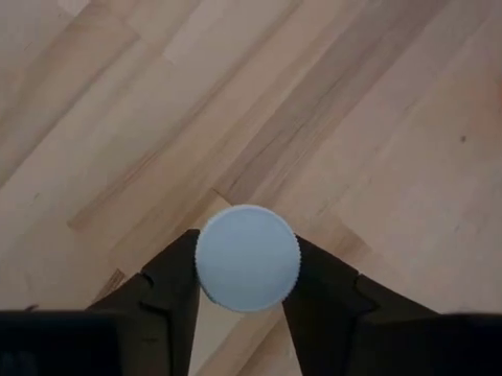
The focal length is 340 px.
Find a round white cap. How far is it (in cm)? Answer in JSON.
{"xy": [248, 254], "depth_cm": 8.7}
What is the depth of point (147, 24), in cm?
14.5
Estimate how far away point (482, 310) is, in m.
0.15
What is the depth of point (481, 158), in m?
0.16
